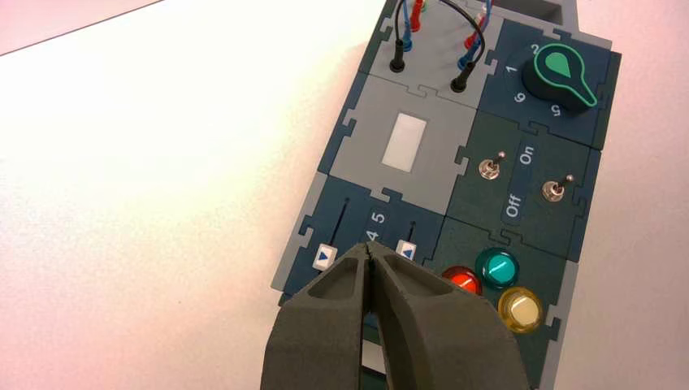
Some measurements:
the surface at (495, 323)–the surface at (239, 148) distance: 35.5cm
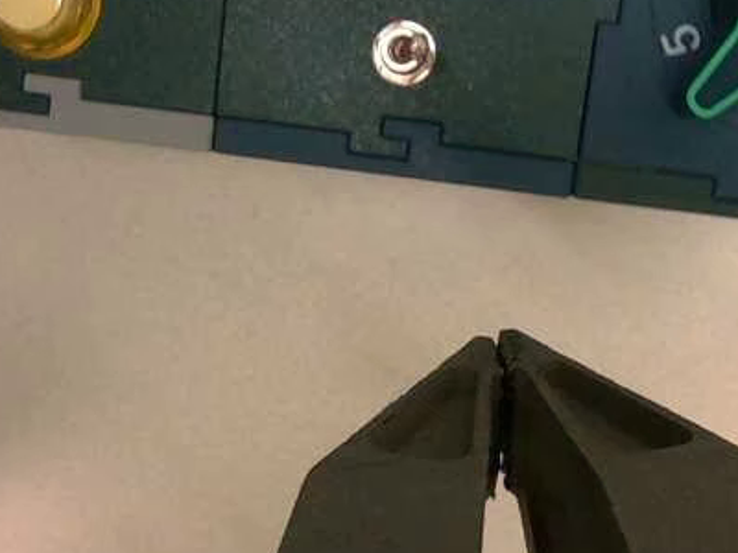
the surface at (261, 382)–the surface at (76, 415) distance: 7.6cm
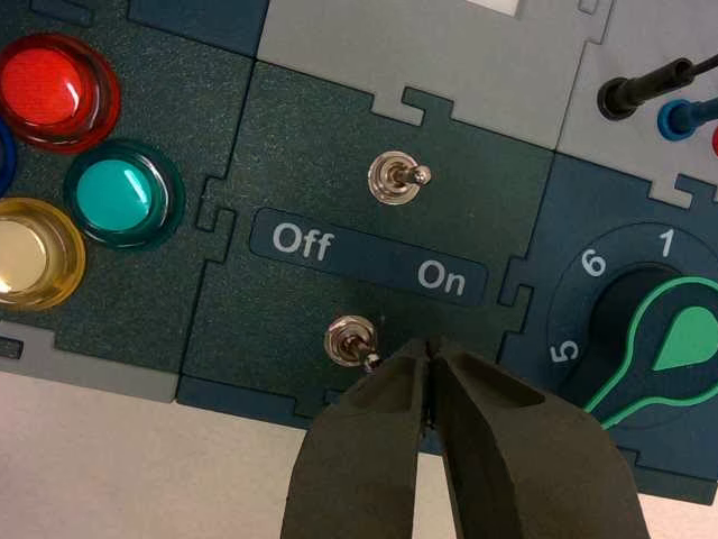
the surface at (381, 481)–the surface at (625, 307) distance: 11.1cm
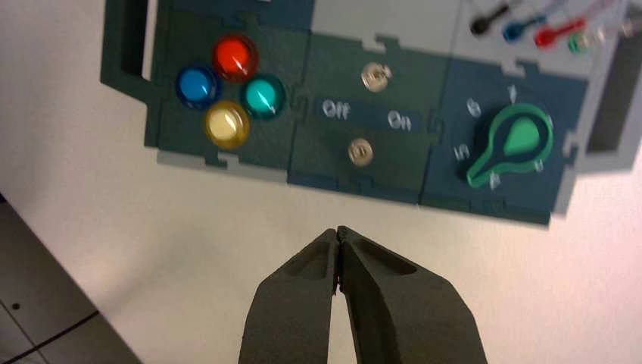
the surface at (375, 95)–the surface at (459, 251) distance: 20.0cm
